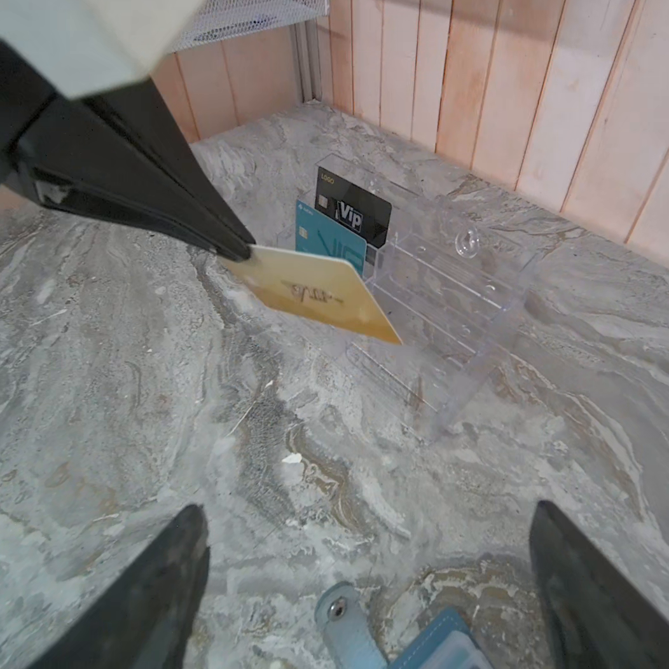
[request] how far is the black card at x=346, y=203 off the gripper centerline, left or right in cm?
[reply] 1.2 cm left, more or less.
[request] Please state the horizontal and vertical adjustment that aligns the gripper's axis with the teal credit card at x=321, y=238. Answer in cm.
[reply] To line the gripper up with the teal credit card at x=321, y=238 in its own frame, it should move 3.4 cm left and 4.6 cm down.
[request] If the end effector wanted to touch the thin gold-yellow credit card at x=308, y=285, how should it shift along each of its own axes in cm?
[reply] That's 2.1 cm left, 0.9 cm up and 9.2 cm forward.
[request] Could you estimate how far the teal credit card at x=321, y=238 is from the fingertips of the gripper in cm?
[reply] 28.6 cm.
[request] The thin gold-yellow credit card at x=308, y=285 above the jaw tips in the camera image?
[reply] Yes.
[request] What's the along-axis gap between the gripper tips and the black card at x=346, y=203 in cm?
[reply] Around 28.5 cm to go.
